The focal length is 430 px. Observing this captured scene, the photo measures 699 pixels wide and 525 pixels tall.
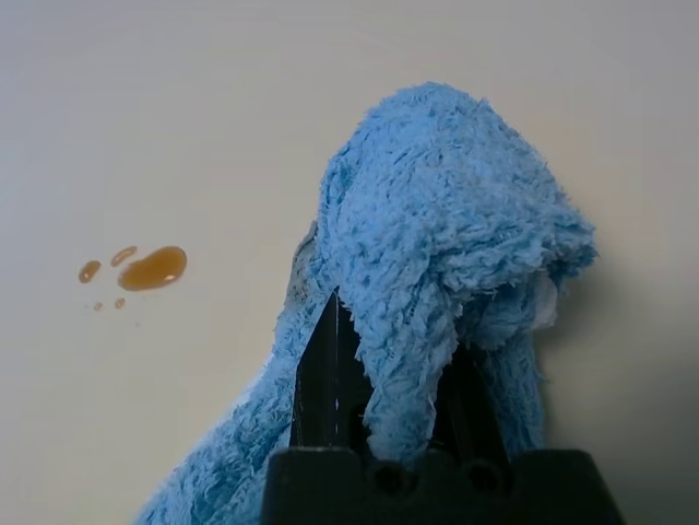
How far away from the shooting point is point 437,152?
0.09m

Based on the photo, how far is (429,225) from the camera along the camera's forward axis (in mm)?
78

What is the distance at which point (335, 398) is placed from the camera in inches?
3.01

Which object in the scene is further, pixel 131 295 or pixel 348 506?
pixel 131 295

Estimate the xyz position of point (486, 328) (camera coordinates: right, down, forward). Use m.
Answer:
(0.032, 0.015, 0.097)

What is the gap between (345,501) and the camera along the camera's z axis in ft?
0.18

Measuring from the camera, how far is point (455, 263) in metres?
0.08

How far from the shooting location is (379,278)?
80mm

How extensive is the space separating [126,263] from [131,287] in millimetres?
17

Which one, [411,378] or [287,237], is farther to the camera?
[287,237]

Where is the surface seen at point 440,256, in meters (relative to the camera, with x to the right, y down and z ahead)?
(0.018, -0.001, 0.078)

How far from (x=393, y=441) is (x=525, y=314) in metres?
0.04

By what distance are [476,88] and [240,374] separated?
15.1cm

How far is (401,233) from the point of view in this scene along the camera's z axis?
80 mm

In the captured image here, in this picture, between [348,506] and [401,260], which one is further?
[401,260]

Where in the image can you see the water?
[154, 268]

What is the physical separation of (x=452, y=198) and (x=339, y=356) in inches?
1.43

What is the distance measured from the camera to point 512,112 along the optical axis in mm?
172

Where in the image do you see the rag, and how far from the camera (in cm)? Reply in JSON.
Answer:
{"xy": [437, 230], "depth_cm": 7.7}
